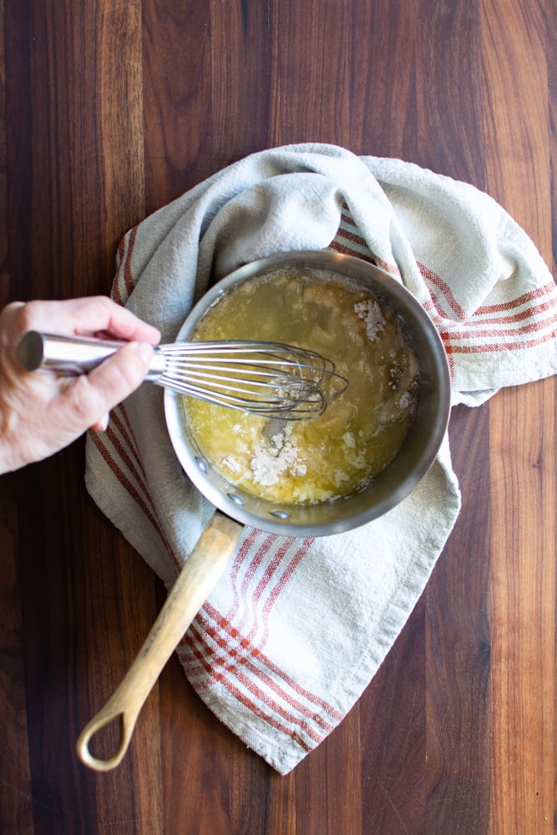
Tell which of the saucepan at [278, 513] and the whisk handle at [73, 354] is physically bigger. saucepan
will need to grip the whisk handle at [73, 354], how wide is it
Measure in m. Number only. 0.017
Across, is the melted butter bigger than 0.07 m? Yep
Need to know how long the whisk at [210, 371] is before moving on. Measure in m. Number only. 0.202
How far apart are the whisk handle at [73, 354] and the melted butter at [345, 417] in real space, point to point? Measure in m. Number only. 0.216
